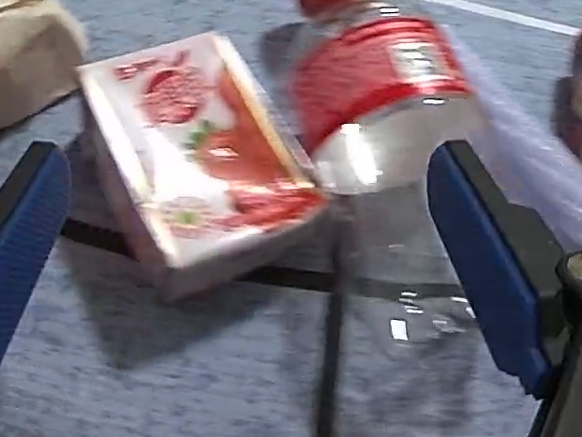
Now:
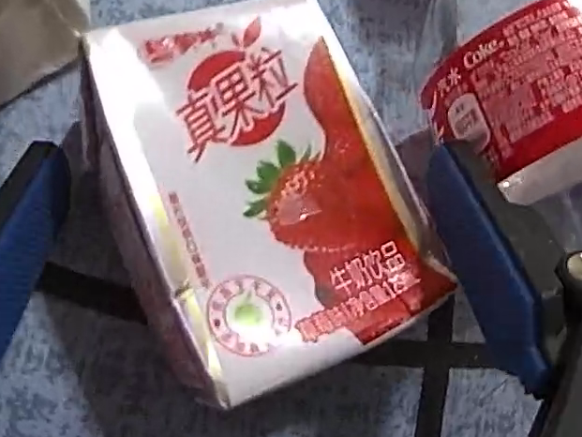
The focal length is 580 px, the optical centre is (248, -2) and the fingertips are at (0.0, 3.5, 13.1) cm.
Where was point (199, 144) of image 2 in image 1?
[150, 124]
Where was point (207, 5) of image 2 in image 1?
[159, 46]
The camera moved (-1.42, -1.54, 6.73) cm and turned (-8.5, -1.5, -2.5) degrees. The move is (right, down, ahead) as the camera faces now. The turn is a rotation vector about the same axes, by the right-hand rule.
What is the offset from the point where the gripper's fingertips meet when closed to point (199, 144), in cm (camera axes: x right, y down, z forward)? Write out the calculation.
In image 1: (150, 124)
Lens distortion: small
With the camera's turn undone = (150, 124) rotated by (8.5, 1.5, 2.5) degrees = (164, 32)
Shift in y = 32 - 144 = -112 px
Pixels from centre = 32 - (-2) = 34 px
Depth = (focal length · move down - pixels from centre · move ahead) / shift = (580 · (-1.54) - 34 · 6.73) / (-112) = (-893.2 - 228.82) / (-112) = -1122.02 / (-112) = 10.0 cm
Right of the camera = (x - centre x) · depth / focal length = (199 - 248) · 10.0 / 580 = -0.8 cm
Down from the camera = (y - centre y) · depth / focal length = (144 - (-2)) · 10.0 / 580 = 2.5 cm
Offset = (right, down, depth) - fingertips = (-0.8, 2.5, 10.0) - (0.0, 3.5, 13.1) = (-0.8, -1.0, -3.1) cm
If I closed now, would that point be between the fingertips? maybe
